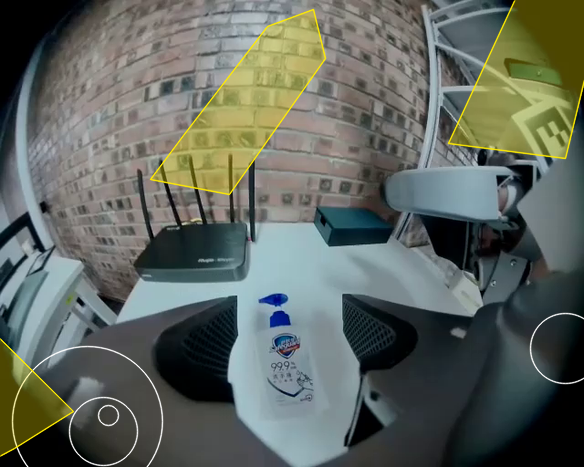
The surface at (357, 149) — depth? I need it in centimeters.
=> 39.8
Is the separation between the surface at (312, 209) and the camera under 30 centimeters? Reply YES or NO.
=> NO
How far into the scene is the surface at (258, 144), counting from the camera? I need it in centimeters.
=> 34.9
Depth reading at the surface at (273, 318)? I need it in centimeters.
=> 19.9
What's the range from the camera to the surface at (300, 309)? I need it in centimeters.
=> 21.8
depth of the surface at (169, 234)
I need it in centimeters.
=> 28.2
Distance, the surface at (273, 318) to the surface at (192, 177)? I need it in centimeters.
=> 36.5
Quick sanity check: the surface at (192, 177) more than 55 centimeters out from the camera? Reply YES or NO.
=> NO
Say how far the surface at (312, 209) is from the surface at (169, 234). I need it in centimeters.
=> 44.5
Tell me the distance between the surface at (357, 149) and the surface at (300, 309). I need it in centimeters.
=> 49.4
